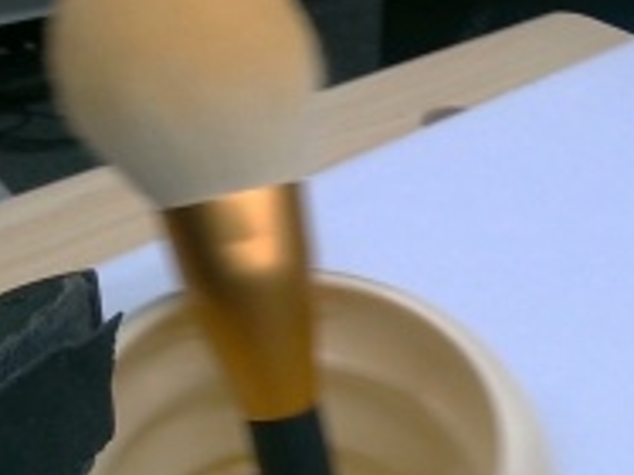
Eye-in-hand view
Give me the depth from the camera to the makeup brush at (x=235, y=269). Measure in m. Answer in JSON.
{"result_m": 0.145}
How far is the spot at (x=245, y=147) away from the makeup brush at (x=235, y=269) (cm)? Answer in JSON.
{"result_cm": 2.4}
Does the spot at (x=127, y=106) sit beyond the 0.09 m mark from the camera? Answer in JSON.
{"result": true}
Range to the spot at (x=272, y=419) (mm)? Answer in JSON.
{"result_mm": 151}
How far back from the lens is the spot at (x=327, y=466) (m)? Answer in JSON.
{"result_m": 0.157}
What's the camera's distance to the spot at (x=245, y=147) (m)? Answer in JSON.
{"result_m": 0.141}
